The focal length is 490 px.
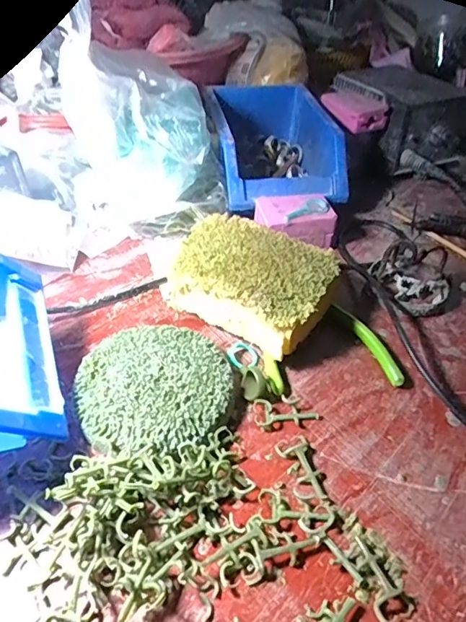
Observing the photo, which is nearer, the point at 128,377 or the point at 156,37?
the point at 128,377

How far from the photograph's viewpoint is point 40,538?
0.870ft

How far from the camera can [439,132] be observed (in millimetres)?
556

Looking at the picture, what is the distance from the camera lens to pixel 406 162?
55.6cm

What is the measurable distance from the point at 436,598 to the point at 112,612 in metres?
0.167

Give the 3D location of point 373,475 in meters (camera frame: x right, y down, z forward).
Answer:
(0.088, 0.103, 0.309)

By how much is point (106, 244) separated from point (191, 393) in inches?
8.13

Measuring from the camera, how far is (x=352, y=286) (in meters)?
0.437

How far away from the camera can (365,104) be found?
1.812 ft

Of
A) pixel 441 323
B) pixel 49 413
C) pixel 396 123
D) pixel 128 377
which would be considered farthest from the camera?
pixel 396 123

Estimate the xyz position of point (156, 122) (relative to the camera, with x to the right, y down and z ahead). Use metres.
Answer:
(-0.068, -0.166, 0.434)

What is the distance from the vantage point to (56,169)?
45.9 centimetres

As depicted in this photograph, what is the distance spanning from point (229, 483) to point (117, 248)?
26.0 centimetres

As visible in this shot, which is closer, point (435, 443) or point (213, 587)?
point (213, 587)

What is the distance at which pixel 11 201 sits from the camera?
39.8cm

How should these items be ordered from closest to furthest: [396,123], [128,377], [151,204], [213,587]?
[213,587] → [128,377] → [151,204] → [396,123]

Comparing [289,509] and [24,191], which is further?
[24,191]

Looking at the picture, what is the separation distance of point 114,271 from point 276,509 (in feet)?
0.829

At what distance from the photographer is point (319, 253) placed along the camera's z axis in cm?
39.1

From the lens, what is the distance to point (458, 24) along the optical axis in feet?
2.101

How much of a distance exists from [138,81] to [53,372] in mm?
281

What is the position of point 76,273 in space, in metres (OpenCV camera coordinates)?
(-0.139, -0.033, 0.436)

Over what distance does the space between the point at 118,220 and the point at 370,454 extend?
0.305 meters
